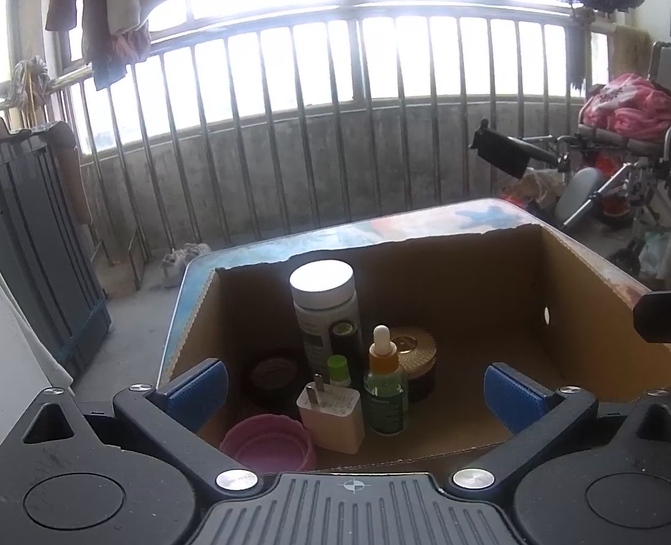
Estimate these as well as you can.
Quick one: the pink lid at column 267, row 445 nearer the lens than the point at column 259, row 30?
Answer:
yes
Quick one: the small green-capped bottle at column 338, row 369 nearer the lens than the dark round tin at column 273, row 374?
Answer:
yes
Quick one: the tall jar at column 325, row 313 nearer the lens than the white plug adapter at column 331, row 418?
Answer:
no
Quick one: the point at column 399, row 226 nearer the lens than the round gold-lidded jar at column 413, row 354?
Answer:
no
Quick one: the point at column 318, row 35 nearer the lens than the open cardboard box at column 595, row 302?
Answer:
no
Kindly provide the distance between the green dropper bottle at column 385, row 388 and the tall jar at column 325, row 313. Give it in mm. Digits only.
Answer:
74
